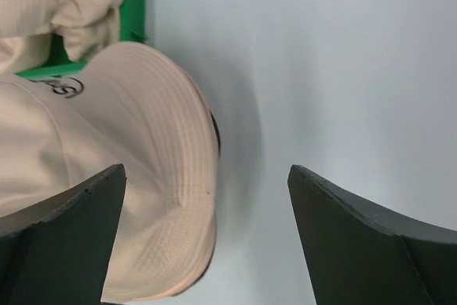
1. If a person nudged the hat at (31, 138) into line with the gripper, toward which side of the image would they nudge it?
Right.
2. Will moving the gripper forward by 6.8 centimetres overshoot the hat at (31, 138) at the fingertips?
Yes.
